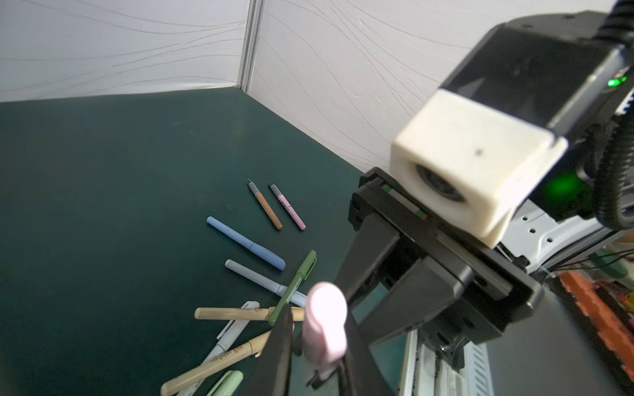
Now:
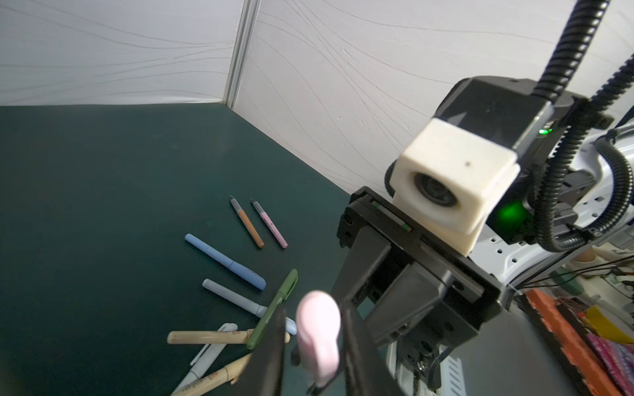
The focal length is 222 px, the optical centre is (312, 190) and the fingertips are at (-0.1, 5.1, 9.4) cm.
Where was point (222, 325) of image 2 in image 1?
[245, 303]
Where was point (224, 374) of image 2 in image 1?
[248, 348]
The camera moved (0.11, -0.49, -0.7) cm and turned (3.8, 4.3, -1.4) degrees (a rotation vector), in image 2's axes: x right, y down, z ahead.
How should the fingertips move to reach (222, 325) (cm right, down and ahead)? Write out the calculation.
Same point in image 1: (245, 303)
Lens distortion: small
Corrected for the turn = (245, 303) rotated by (-3.8, -4.3, 1.4) degrees = (220, 324)
Disparity in x = 220 - 222 = -2 px, too small to triangulate
Depth by eye: about 26.4 cm
Right of the camera: about -10.7 cm
Down from the camera: about 15.1 cm
From the fingertips = (right, down, depth) - fingertips = (-10.7, 15.1, 26.4) - (-0.1, 5.1, 9.4) = (-10.6, 10.0, 17.0) cm
Between the fingers? no
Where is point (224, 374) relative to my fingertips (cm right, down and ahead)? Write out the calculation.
Same point in image 1: (248, 348)
Lens distortion: small
Corrected for the turn = (248, 348) rotated by (-3.8, -4.3, 1.4) degrees = (221, 374)
Disparity in x = 221 - 224 = -3 px, too small to triangulate
Depth by eye: about 22.4 cm
Right of the camera: about -8.9 cm
Down from the camera: about 17.4 cm
From the fingertips = (right, down, depth) - fingertips = (-8.9, 17.4, 22.4) - (-0.1, 5.1, 9.4) = (-8.8, 12.3, 13.0) cm
Between the fingers? no
